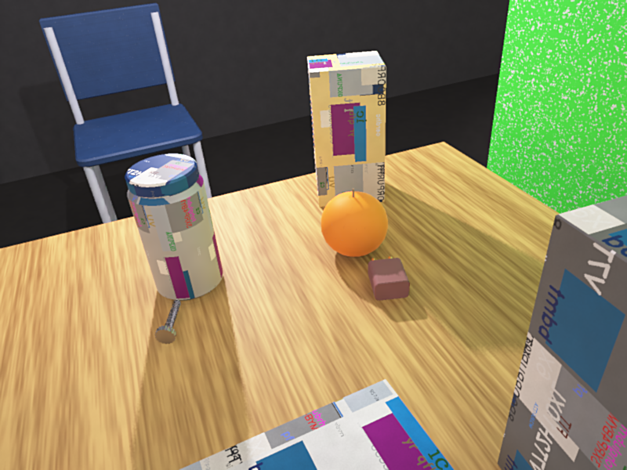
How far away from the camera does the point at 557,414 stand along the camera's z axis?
27.6cm

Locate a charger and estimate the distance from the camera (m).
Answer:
(388, 279), 0.499 m

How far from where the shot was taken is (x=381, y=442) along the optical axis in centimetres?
37.6

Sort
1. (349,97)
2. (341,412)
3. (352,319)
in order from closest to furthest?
(341,412), (352,319), (349,97)

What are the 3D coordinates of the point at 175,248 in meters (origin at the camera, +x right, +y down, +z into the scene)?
(-0.134, 0.013, 0.485)

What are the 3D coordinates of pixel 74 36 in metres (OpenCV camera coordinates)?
(-0.880, -0.732, 1.851)

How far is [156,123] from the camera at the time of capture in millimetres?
1942

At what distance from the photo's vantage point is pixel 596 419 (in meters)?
0.247

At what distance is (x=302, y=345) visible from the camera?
1.523 ft

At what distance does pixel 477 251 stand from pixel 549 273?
31.7cm

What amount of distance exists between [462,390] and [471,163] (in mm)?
422

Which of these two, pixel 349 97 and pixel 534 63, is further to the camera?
pixel 534 63

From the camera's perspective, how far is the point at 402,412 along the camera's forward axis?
397 mm

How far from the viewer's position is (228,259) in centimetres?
58.4

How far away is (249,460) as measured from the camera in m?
0.372

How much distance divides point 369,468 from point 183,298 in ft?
0.844

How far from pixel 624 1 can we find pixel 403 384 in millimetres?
510

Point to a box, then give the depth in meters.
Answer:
[348, 124], 0.605 meters
